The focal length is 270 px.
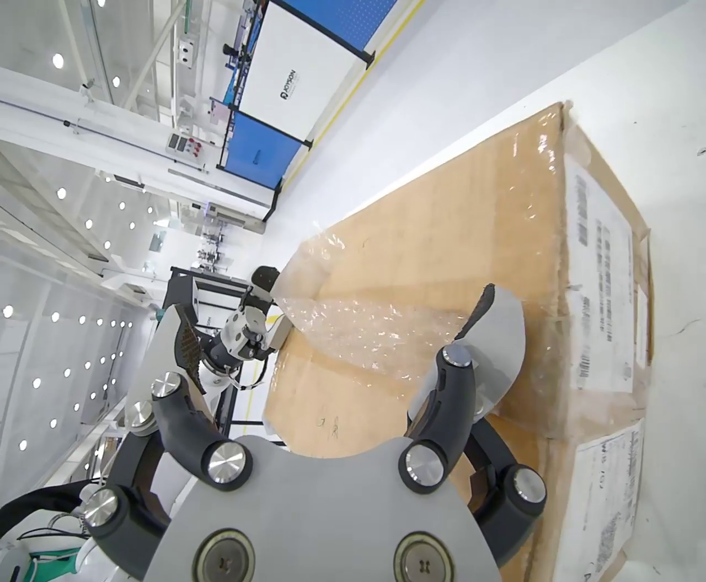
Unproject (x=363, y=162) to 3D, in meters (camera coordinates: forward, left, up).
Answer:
(2.186, -0.201, 0.996)

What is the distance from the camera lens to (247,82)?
2.948 meters

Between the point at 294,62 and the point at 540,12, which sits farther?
the point at 294,62

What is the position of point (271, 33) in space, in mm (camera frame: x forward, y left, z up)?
(2402, 626, 2382)

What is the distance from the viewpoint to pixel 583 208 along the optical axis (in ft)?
0.361

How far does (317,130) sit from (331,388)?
3.891m

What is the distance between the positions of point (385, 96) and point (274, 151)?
215.5 cm

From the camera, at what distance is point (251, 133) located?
350.5 cm

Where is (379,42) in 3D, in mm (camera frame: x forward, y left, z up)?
(2342, -387, 2237)

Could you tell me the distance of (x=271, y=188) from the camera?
4.440 meters

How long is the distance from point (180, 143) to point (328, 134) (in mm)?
2062

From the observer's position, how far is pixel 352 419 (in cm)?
18.9

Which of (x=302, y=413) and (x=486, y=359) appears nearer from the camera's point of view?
(x=486, y=359)

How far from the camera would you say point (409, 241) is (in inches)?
6.93

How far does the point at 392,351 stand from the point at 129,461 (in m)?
0.131

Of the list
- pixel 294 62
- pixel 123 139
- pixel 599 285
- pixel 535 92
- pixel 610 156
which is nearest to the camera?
pixel 599 285

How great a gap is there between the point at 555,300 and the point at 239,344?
1.120 ft

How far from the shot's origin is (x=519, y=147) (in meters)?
0.120

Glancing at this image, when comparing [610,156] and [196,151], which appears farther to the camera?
[196,151]

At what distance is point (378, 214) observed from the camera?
8.49 inches

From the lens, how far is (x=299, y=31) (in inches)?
92.29

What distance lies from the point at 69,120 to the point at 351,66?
3391 mm

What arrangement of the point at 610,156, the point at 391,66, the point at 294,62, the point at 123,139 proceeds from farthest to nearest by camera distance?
the point at 123,139
the point at 294,62
the point at 391,66
the point at 610,156
